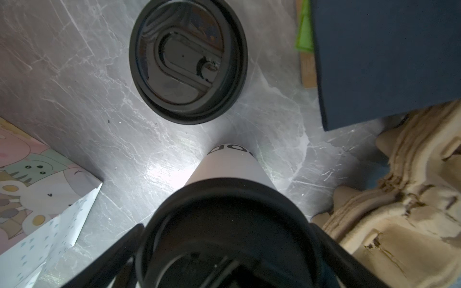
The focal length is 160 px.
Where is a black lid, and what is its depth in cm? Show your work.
Position in the image: (189, 58)
Edges: (130, 62), (247, 62)
Size in the image = 247 - 130 = 117 px
Actual size ~ 8.1 cm
Distance = focal length * actual size / size in the image = 160 * 8.1 / 117 = 11.1 cm
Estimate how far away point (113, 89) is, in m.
0.167
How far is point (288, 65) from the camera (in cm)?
15.4
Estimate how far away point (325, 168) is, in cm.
17.8
